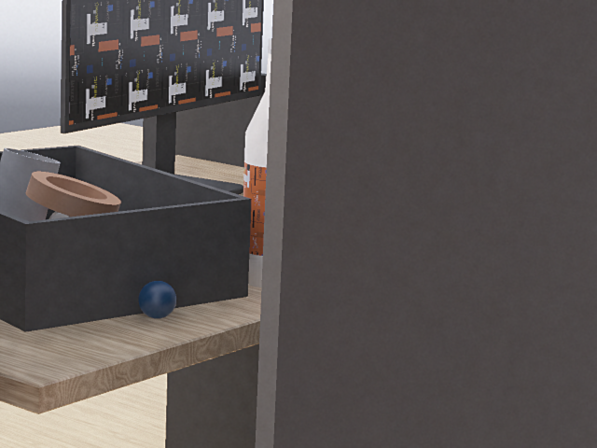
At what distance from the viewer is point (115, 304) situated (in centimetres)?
179.0

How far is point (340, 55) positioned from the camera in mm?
1342

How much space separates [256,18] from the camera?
2628 mm

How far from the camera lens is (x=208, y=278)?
6.119ft

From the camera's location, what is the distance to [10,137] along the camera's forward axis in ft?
25.18

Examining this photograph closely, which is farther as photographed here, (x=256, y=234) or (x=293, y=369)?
(x=256, y=234)

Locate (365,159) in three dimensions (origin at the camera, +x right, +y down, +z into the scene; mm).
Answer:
(59, -57, 1396)

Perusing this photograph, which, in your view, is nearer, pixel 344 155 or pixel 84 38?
pixel 344 155

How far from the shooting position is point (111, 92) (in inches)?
90.49

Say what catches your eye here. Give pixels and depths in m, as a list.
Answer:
- monitor [157,65]: 2.392 m

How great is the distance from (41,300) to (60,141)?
5987 millimetres

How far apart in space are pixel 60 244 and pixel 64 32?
54.2cm

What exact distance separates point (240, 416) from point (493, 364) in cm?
123.1

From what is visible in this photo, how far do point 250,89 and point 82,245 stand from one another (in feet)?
3.10

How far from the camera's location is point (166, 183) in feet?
6.58

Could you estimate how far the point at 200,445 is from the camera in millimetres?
2892

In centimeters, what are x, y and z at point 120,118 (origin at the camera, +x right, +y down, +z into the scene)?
(-26.0, -15.5, 232.9)

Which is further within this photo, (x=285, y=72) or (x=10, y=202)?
(x=10, y=202)
